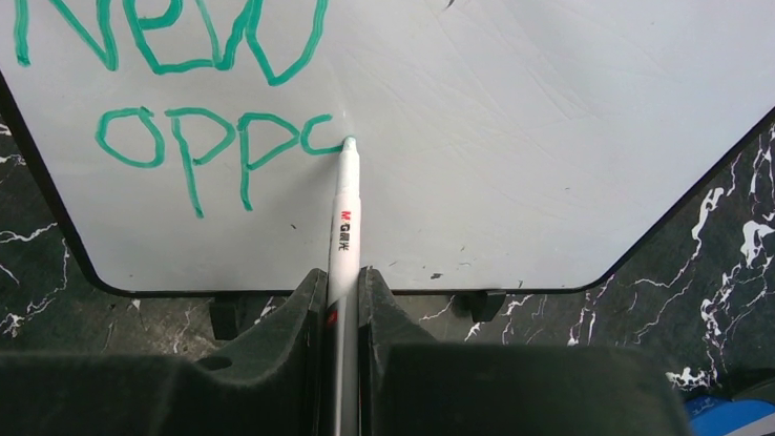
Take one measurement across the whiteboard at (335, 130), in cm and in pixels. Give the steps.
Real size ≈ 29.0 cm
Edge pixels: (14, 130), (749, 130)
Apparent size = 749 - 14 = 735 px
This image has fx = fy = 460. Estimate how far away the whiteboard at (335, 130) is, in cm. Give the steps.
Depth = focal length · real size / apparent size = 460 · 29.0 / 735 = 18.1 cm
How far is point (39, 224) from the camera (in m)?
0.250
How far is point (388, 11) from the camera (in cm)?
14.0
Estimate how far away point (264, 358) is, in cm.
7.7
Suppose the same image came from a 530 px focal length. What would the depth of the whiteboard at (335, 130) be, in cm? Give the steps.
Depth = focal length · real size / apparent size = 530 · 29.0 / 735 = 20.9 cm
